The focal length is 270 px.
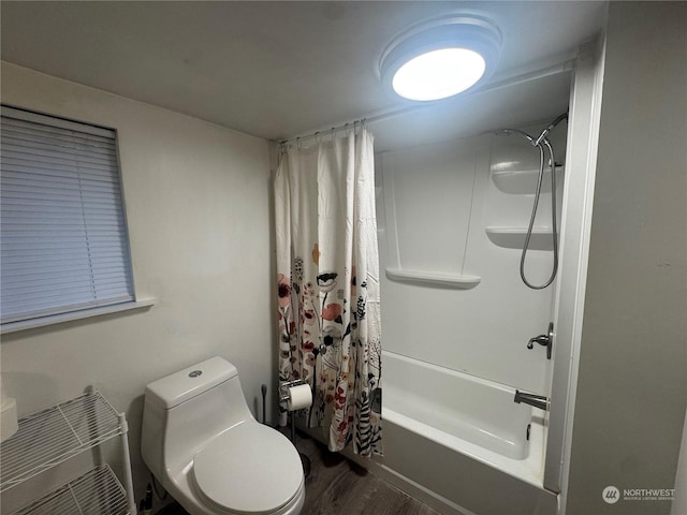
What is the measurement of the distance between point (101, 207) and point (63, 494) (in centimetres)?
126

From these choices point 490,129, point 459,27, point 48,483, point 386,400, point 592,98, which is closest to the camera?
point 459,27

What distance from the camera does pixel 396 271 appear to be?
2.25 meters

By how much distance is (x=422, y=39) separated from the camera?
2.76 ft

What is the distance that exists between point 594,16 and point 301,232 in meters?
1.55

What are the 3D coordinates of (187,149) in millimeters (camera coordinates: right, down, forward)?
(-868, -599, 1491)

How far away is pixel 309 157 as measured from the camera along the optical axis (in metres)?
1.74

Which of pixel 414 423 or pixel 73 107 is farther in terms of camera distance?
pixel 414 423

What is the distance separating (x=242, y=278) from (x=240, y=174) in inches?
27.0

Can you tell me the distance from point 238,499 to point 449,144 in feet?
7.50

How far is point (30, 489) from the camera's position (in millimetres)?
1077

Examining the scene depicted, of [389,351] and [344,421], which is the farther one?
[389,351]

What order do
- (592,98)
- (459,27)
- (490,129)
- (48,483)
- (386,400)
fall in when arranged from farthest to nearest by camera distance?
(386,400) → (490,129) → (48,483) → (592,98) → (459,27)

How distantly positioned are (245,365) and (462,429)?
1648 mm

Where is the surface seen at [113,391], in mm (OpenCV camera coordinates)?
(-1107, 642, 1290)

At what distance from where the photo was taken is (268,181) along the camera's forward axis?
1.92 m

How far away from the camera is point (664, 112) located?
2.27 feet

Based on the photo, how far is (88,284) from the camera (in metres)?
1.23

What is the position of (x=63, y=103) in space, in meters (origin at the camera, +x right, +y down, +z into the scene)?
(-1.15, -0.63, 1.11)

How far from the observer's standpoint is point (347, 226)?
1.54 m

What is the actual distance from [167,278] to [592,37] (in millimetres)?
2039

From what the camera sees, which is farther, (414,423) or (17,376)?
(414,423)

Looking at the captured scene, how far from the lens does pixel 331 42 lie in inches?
35.3
